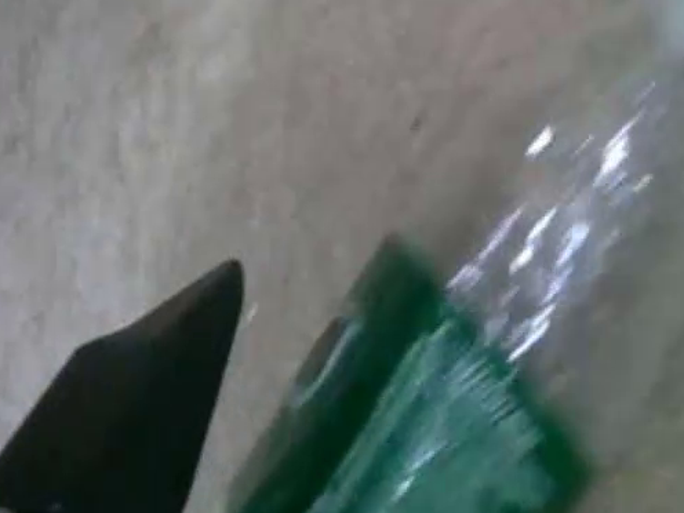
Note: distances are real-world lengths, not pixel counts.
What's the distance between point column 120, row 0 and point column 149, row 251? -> About 0.058 m apart.
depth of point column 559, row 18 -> That's 0.170 m.
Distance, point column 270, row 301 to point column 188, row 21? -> I'd say 0.067 m.
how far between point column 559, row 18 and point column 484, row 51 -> About 0.021 m apart.
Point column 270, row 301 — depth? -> Roughly 0.191 m.
